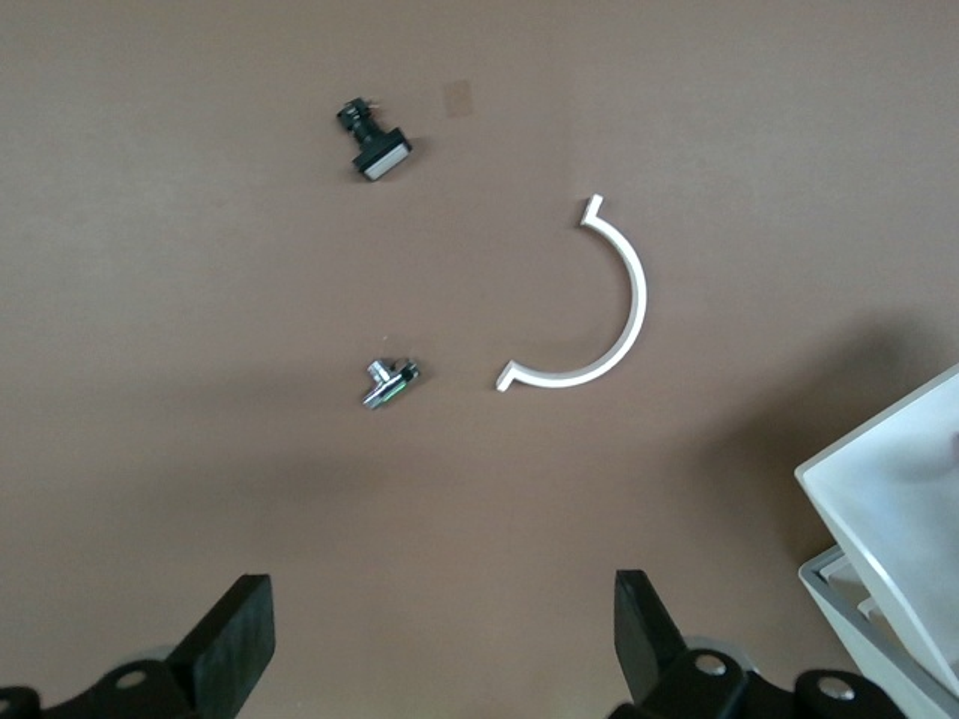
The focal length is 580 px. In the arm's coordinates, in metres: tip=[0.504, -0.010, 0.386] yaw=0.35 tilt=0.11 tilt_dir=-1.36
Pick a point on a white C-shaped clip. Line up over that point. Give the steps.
White C-shaped clip: at (639, 300)
Where the gripper would land: (479, 351)
Error right in the picture ≈ 0.146 m
Error up in the picture ≈ 0.048 m
Picture right, in the arm's axes = (cos(yaw), sin(yaw)) = (cos(0.35), sin(0.35)) = (0.939, 0.343)
Picture up, in the arm's axes = (-sin(yaw), cos(yaw)) = (-0.343, 0.939)
Move = error right · picture right + error up · picture up = 0.146 · (0.939, 0.343) + 0.048 · (-0.343, 0.939) = (0.121, 0.095) m
Goal = tip + move = (0.504, -0.010) + (0.121, 0.095) = (0.625, 0.085) m
Distance to move = √(0.121² + 0.095²) = 0.154 m
Already lined up (within 0.02 m)? 0.154 ≥ 0.02, so no
